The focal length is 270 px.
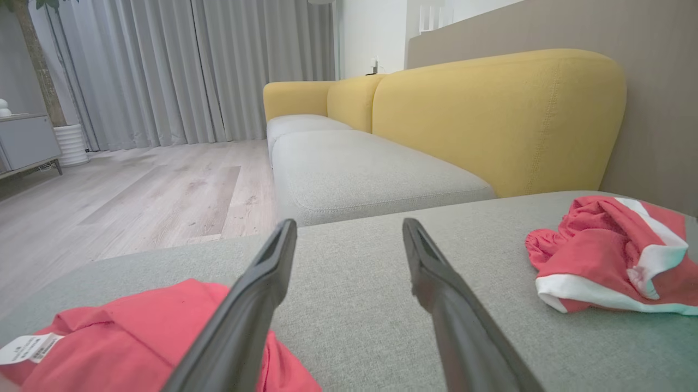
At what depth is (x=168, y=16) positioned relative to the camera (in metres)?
2.688

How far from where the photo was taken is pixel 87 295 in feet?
0.967

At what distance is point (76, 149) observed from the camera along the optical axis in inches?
89.99

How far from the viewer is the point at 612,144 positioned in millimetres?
706

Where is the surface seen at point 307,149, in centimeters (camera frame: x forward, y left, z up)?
(102.6, 16.0, 22.5)

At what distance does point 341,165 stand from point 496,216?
1.536ft

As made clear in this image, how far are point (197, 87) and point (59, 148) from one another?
1476mm

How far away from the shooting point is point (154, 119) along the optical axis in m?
2.998

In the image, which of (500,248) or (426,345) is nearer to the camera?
(426,345)

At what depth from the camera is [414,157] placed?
0.923 meters

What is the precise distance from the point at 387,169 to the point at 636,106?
2.245ft

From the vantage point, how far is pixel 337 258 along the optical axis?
0.330m

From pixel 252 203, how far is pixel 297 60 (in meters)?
2.524

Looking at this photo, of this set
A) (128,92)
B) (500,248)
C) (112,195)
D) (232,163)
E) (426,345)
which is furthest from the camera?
(128,92)

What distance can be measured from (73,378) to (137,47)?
3767 millimetres

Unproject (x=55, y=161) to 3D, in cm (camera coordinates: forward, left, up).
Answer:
(202.9, 237.0, 37.6)

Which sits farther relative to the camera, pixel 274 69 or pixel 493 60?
pixel 274 69

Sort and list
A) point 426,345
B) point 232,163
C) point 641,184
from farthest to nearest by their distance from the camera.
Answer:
1. point 232,163
2. point 641,184
3. point 426,345

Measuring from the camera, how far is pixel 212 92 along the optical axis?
10.107 ft

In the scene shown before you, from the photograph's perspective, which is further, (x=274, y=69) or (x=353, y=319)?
(x=274, y=69)

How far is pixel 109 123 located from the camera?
9.404ft

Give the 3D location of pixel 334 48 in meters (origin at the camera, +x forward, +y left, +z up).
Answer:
(3.307, 0.188, 2.006)

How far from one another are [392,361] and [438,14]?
79.54 inches
